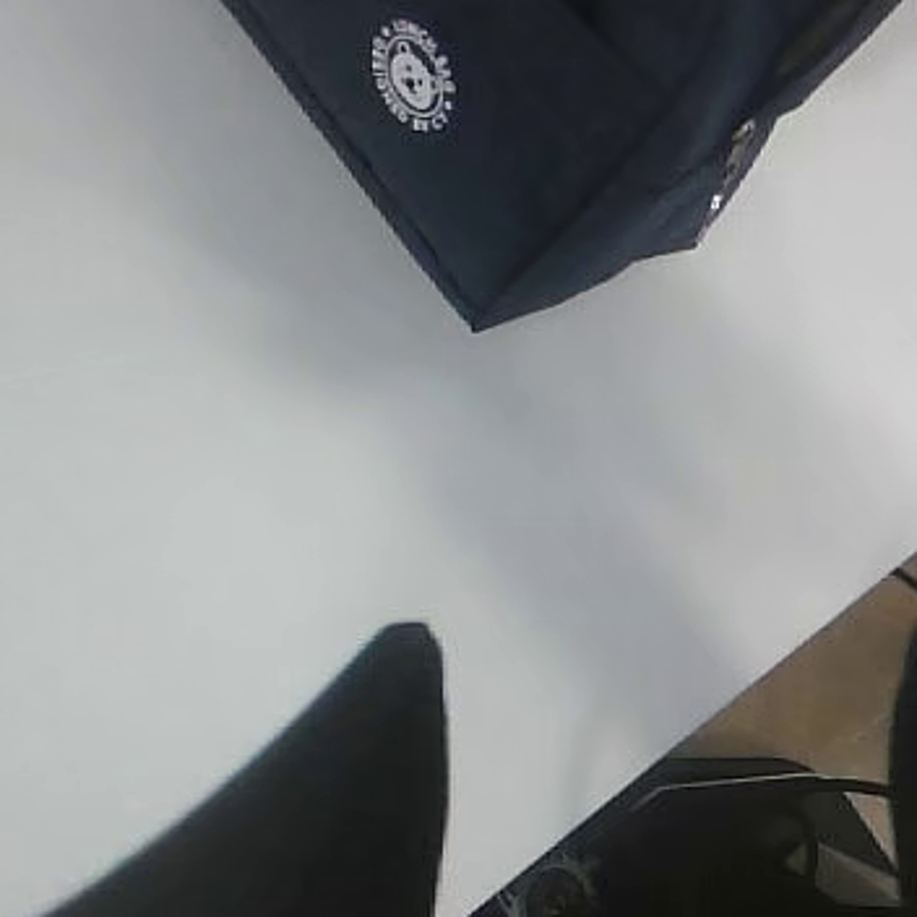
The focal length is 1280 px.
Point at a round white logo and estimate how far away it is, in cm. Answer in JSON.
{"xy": [418, 76], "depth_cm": 42.7}
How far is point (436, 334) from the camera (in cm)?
46.7
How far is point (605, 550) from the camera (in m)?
0.46
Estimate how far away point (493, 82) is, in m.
0.41
